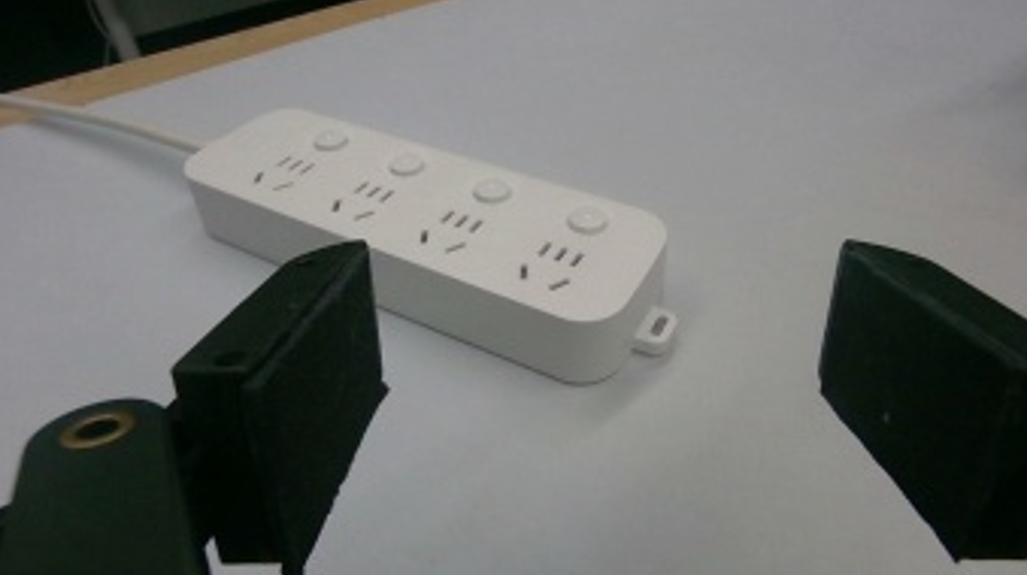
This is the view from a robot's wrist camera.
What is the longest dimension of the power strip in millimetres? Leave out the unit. 208
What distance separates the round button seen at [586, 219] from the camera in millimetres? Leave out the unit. 250
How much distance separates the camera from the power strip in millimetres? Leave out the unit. 234
